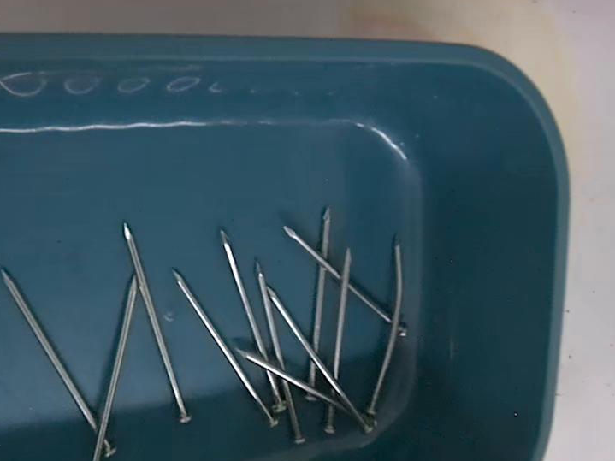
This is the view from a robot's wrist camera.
**Estimate the camera's range to the dozen nails at x=229, y=353. Answer in mm. Answer in JSON.**
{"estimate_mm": 220}

**Of the surface at x=493, y=299 and the surface at x=36, y=161, which has the smaller depth? Answer in JSON.**
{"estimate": "surface at x=36, y=161"}

**I'd like the distance from the camera to the surface at x=460, y=262. Answer in mm. Answer in JSON.**
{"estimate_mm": 244}

**Estimate the distance from the camera to the surface at x=127, y=270. Answer in mm. Answer in JSON.**
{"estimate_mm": 200}

**Please tell me the depth of the surface at x=97, y=367 as seen from the camera. Answer in mm. Answer in JSON.**
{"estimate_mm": 198}

**Straight-line distance, the dozen nails at x=229, y=353 to the surface at x=460, y=262? Answer in mm. Answer in JSON.**
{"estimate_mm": 99}

**What is the depth value of the surface at x=90, y=440? Answer in mm. Answer in JSON.**
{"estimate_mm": 199}

**What's the distance from my viewpoint to the surface at x=125, y=187? Answer in mm. Answer in JSON.**
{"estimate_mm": 196}

